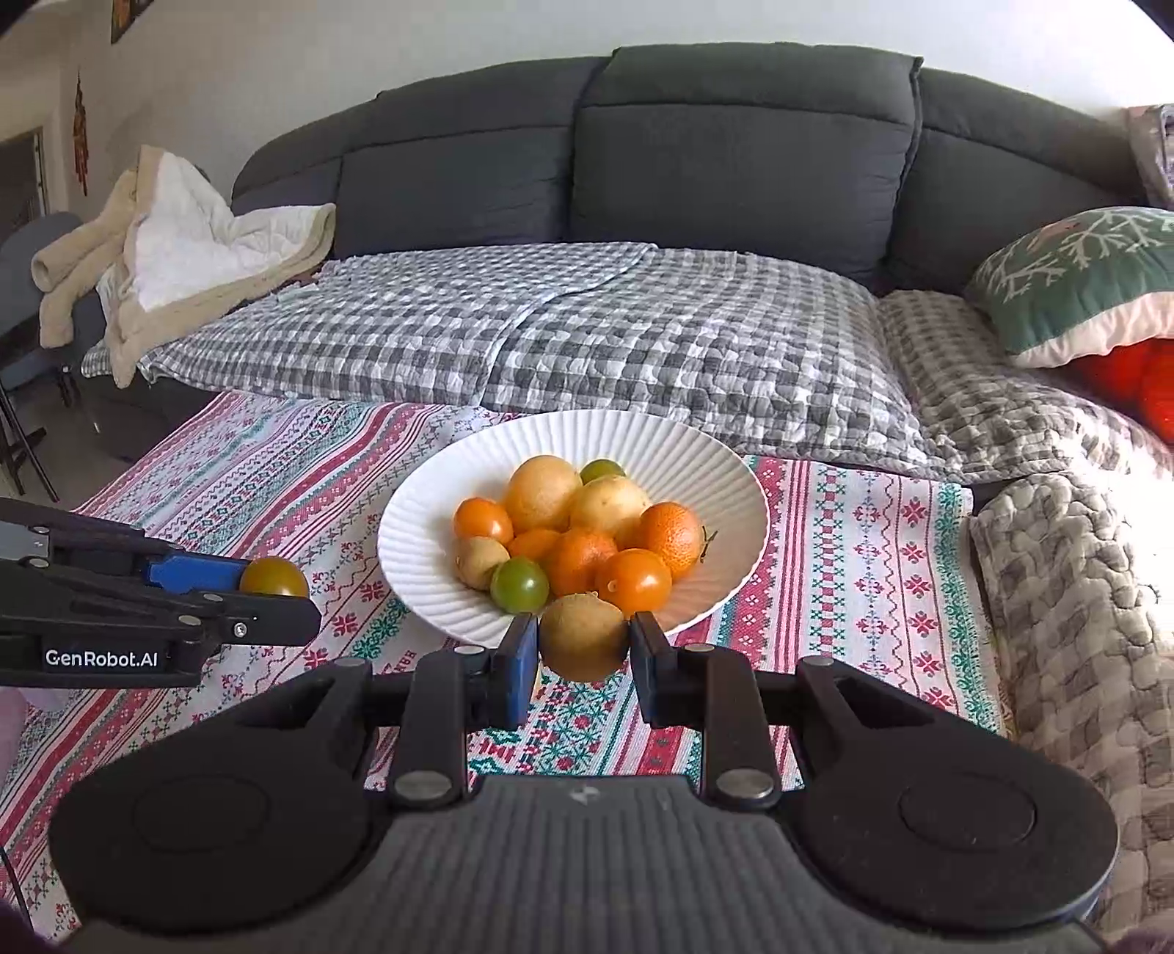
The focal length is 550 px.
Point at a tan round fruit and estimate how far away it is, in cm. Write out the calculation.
Pixel: (580, 630)
Edge pixels: (583, 594), (583, 682)
Apparent size = 682 - 594 = 88 px
True size ≈ 2.3 cm
Distance from the camera = focal length * true size / apparent size = 550 * 2.3 / 88 = 14.4 cm
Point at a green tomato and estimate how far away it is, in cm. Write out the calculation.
Pixel: (519, 588)
Edge pixels: (490, 587), (547, 582)
Apparent size = sqrt((547 - 490)^2 + (587 - 582)^2) = 57 px
True size ≈ 2.7 cm
Distance from the camera = focal length * true size / apparent size = 550 * 2.7 / 57 = 26.1 cm
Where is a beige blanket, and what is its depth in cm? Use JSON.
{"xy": [185, 260], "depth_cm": 90.9}
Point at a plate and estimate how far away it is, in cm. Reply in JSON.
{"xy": [670, 459], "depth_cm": 34.3}
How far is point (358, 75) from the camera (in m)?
1.06
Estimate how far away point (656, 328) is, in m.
0.46
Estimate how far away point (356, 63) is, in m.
1.05
